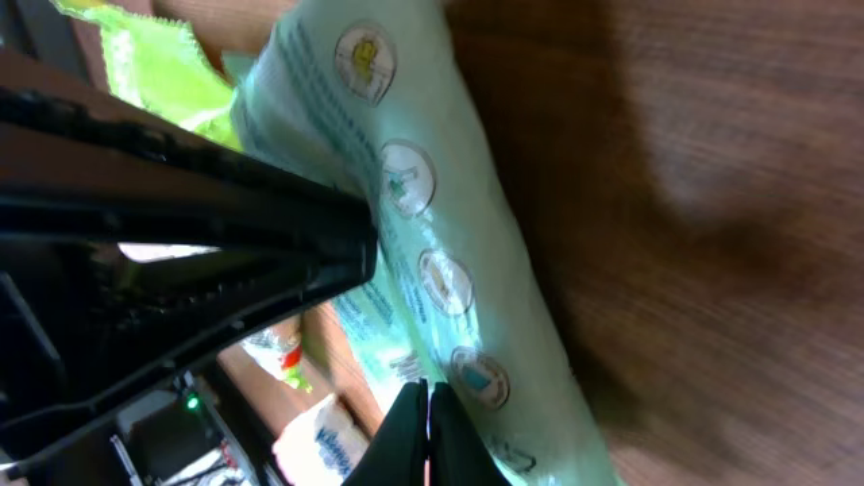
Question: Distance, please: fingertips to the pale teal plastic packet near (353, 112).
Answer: 0.062 metres

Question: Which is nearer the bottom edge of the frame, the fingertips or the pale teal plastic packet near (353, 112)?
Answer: the fingertips

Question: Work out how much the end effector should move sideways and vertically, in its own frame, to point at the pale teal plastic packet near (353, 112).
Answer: left by 0.013 metres, up by 0.060 metres

